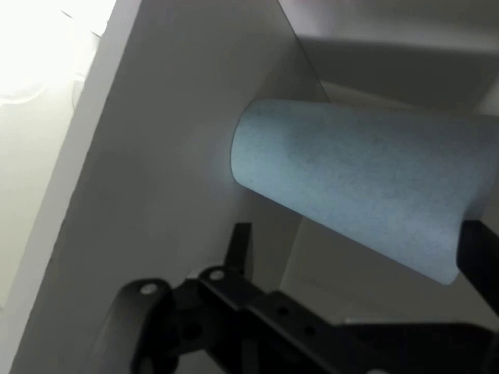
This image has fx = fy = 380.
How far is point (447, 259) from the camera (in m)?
0.168
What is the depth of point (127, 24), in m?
0.128
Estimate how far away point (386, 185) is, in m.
0.175
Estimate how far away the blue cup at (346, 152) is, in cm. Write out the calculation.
Real size ~ 13.2 cm
Edge pixels: (243, 112), (482, 205)
Size in the image = sqrt((482 - 243)**2 + (205 - 112)**2) = 256 px
Depth = focal length * real size / size in the image = 380 * 13.2 / 256 = 19.6 cm
